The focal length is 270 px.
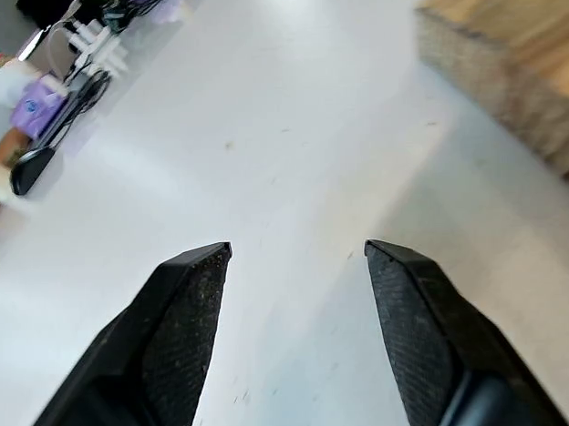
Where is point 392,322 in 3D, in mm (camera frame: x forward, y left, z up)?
(75, -30, -31)

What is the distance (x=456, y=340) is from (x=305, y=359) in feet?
0.221

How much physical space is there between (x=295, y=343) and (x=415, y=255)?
0.204 feet

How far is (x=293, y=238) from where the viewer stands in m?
0.138

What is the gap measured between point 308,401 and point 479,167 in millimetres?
115

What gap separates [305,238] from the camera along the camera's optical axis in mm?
135

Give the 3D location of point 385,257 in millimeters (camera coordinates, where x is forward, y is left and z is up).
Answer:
(82, -30, -13)

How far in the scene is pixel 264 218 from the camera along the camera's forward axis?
0.155 metres

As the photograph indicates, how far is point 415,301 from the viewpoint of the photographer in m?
0.063

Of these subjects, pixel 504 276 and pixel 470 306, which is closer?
pixel 470 306

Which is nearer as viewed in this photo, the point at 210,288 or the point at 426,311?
the point at 426,311

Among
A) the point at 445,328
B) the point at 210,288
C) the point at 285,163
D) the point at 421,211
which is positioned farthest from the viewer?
the point at 285,163

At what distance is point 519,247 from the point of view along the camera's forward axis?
9.4 cm

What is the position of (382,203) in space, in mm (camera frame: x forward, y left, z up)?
(126, -45, 4)

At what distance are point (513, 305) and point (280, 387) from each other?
8.7 centimetres

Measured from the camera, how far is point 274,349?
0.112m

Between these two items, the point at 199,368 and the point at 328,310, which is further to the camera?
the point at 328,310

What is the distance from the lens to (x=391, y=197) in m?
0.126

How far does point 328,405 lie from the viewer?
3.71 inches

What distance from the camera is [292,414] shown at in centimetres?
9.8

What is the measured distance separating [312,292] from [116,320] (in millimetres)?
78

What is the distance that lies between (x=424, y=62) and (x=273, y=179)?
0.342 ft

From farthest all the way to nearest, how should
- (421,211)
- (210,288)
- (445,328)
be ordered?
1. (421,211)
2. (210,288)
3. (445,328)
